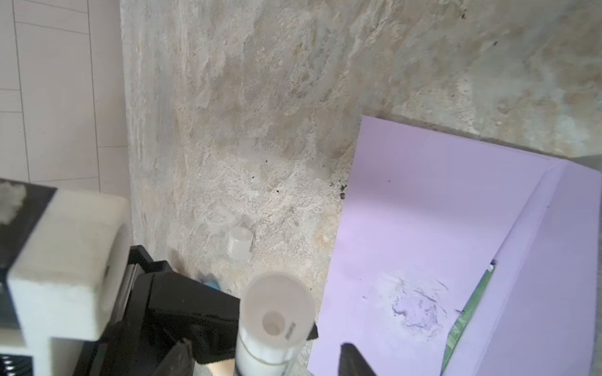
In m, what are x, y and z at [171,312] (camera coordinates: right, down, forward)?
(-0.059, 0.053, 0.138)

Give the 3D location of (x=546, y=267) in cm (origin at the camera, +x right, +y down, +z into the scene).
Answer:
(12.4, 3.7, 18.3)

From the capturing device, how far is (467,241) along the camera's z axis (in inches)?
8.06

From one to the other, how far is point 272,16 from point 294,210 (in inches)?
6.85

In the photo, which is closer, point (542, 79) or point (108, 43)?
point (542, 79)

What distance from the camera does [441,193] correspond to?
21.0cm

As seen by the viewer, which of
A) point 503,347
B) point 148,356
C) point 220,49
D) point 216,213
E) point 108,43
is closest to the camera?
point 148,356

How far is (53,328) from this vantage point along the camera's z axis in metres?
0.077

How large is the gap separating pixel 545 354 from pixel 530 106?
0.395 ft

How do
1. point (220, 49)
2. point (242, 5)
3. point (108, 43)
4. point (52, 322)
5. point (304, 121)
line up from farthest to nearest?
point (108, 43) > point (220, 49) > point (242, 5) > point (304, 121) > point (52, 322)

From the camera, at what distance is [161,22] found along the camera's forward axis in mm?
456

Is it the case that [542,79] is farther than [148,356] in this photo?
Yes

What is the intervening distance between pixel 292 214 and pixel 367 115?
0.113 metres

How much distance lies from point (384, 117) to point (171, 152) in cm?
35.0

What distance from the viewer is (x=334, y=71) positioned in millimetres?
257

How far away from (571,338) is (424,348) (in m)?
0.077

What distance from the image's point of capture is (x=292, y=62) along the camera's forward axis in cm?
28.5

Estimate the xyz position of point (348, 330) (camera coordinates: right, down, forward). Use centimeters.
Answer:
(3.7, 10.9, 27.1)

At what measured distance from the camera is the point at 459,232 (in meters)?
0.207

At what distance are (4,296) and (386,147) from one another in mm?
213

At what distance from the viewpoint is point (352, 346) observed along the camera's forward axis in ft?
0.302

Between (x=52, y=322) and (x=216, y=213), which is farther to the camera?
(x=216, y=213)

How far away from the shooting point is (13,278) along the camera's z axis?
63mm
